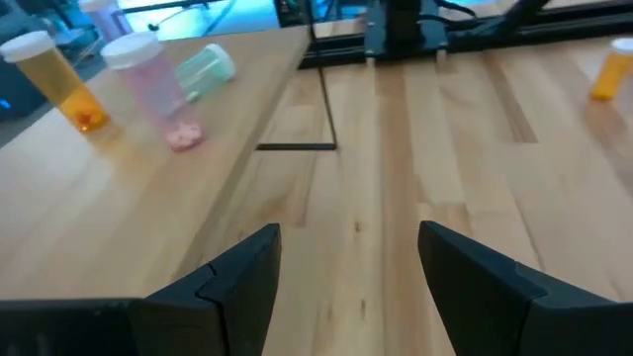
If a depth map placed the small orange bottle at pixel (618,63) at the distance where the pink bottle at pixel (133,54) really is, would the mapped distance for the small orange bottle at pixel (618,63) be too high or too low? too low
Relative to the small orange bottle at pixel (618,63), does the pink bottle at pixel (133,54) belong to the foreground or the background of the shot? the foreground
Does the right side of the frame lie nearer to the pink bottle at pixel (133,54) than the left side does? no
